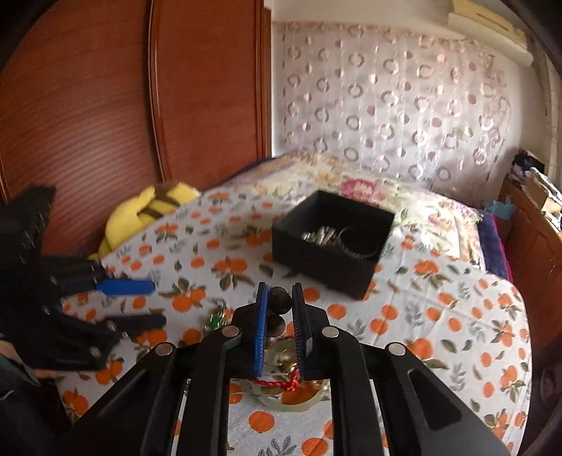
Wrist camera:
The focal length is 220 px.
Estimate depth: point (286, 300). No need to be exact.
Roughly 11 cm
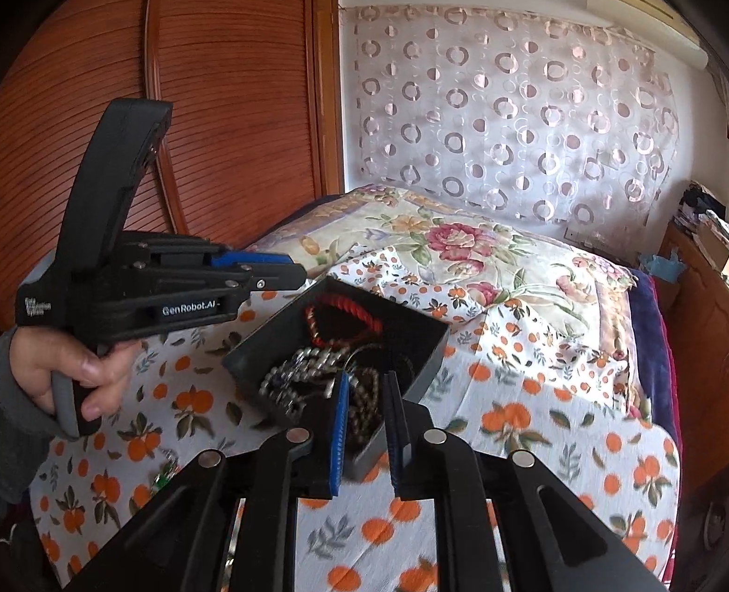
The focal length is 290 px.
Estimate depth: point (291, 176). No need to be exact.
Roughly 112 cm
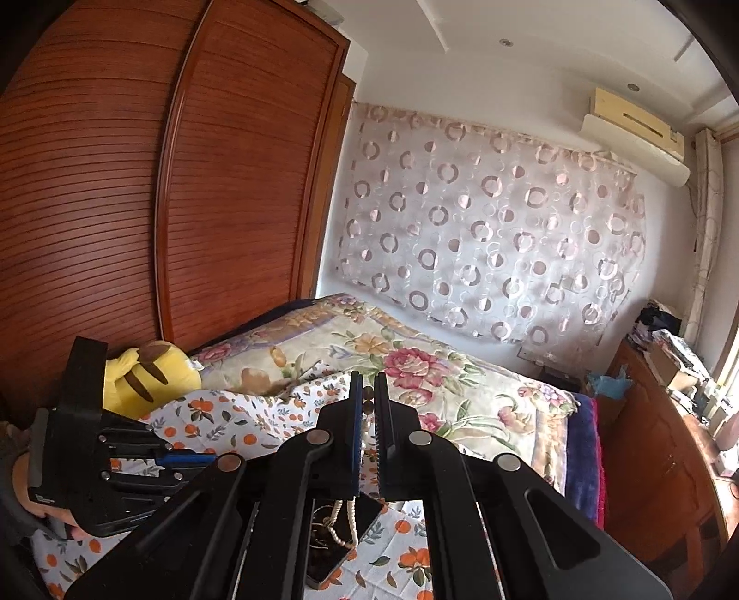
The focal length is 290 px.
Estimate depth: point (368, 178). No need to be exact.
Roughly 202 cm
